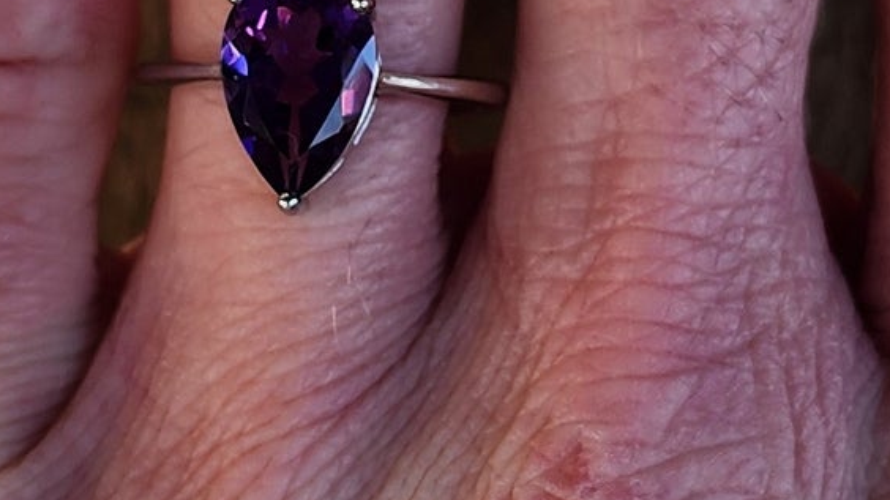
In camera coordinates, the silver ring near (x=306, y=76) has a depth of 9 in.
The silver ring near (x=306, y=76) and the spot at pixel (x=51, y=220) sit about 1 in from each other.
The spot at pixel (x=51, y=220) appears at a camera distance of 10 in.
In this image, the depth of the spot at pixel (x=691, y=417) is roughly 9 in.
